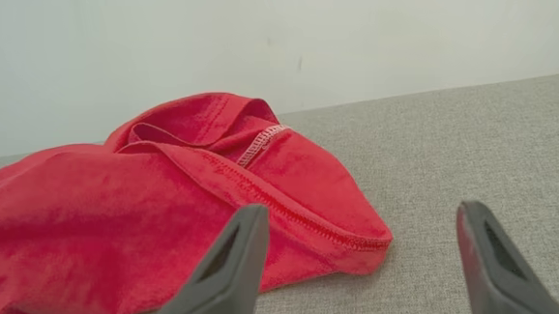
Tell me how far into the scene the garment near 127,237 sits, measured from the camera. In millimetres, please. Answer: Estimated at 258 millimetres.
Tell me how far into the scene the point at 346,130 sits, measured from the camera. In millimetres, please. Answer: Estimated at 396 millimetres.
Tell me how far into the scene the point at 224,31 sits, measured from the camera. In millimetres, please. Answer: Estimated at 662 millimetres.
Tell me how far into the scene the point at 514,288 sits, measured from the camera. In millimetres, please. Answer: Estimated at 77 millimetres.
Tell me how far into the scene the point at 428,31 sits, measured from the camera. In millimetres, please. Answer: Estimated at 594 millimetres.
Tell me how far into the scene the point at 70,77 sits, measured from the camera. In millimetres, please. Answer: Estimated at 746 millimetres.
